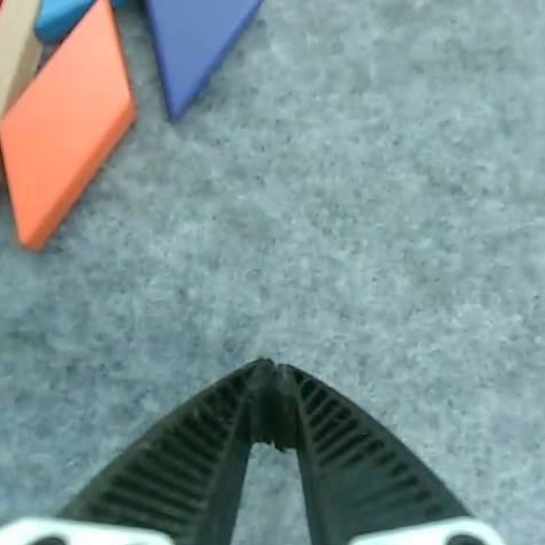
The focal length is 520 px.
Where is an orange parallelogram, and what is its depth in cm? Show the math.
Position in the image: (62, 128)
Edges: (23, 92), (109, 154)
Apparent size = √((109 - 23)² + (154 - 92)²) = 106 px
Actual size ≈ 2.7 cm
Distance from the camera = focal length × actual size / apparent size = 520 × 2.7 / 106 = 13.2 cm
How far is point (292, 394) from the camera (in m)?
0.112
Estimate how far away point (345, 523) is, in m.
0.080
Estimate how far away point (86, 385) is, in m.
0.133
